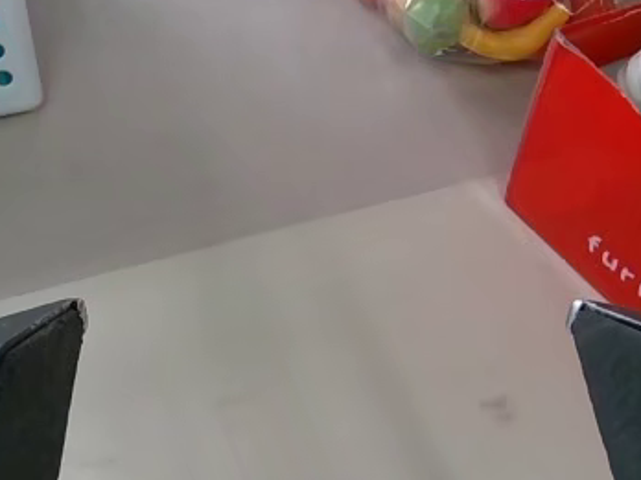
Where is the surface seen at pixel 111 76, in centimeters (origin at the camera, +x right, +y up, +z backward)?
(-11.0, 8.6, -37.9)

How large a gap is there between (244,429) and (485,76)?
0.24 m

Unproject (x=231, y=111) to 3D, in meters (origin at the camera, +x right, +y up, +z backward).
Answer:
(-0.045, 0.063, -0.363)

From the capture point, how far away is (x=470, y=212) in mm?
321

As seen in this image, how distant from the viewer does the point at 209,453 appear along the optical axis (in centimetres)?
23.1

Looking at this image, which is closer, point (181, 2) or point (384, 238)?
point (384, 238)

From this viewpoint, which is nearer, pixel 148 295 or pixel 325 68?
pixel 148 295

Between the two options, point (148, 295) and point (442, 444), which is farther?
point (148, 295)

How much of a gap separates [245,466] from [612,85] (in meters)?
0.18

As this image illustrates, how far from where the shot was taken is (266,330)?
0.27 m

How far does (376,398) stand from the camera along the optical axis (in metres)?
0.25

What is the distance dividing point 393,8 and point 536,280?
17.6 cm

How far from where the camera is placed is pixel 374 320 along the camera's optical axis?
275 mm

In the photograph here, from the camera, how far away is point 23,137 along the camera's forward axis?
344 mm

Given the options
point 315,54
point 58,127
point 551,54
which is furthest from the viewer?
point 315,54

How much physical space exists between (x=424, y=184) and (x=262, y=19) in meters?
0.16

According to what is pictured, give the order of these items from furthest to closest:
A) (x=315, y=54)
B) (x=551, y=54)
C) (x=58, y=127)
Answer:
(x=315, y=54) → (x=58, y=127) → (x=551, y=54)

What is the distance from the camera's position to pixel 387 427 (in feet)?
0.80

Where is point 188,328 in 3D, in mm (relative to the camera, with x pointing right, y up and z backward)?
(-50, -34, -268)

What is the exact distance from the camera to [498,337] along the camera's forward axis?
272mm

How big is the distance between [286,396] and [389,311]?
0.06m

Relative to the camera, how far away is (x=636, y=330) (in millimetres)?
87

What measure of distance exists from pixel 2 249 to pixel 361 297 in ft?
0.49
